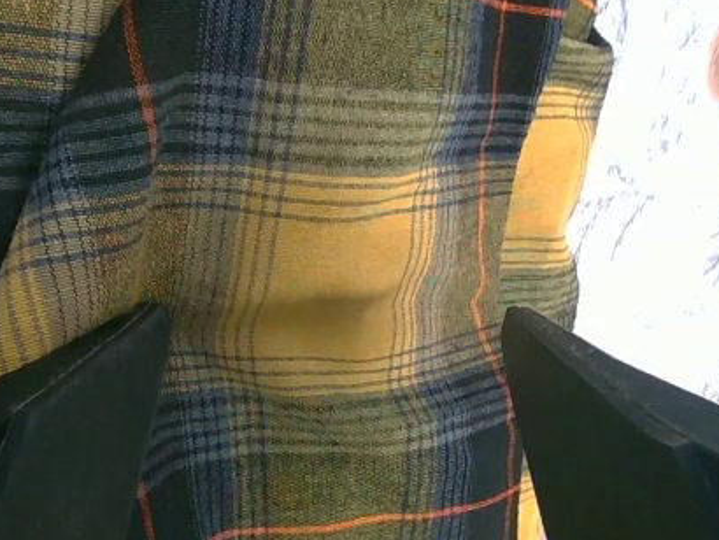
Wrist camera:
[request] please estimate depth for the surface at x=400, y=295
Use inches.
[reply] ~6.5 in
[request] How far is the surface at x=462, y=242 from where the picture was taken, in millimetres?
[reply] ~175 mm
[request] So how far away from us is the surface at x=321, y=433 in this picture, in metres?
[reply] ~0.169 m
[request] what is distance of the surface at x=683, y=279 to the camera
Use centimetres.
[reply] ~35.1 cm
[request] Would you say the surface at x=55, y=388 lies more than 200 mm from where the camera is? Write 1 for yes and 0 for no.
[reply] 0
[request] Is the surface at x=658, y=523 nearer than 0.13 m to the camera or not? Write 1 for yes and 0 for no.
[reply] 1
